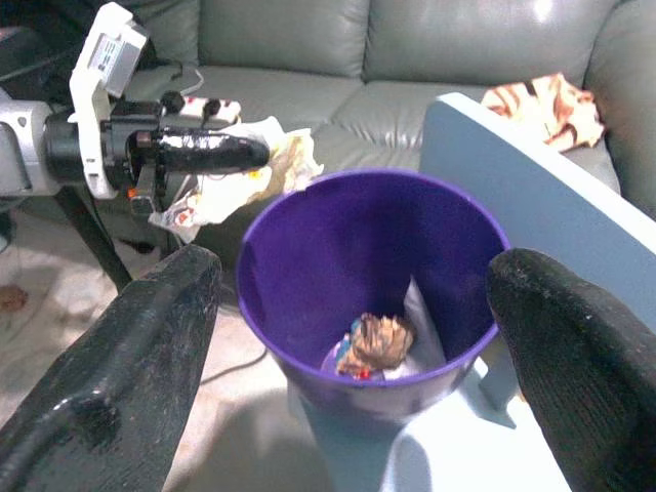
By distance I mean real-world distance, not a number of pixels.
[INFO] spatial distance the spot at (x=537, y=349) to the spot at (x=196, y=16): 133.6cm.
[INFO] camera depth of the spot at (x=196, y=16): 117.6cm.
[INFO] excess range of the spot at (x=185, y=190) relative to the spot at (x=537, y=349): 27.7cm.
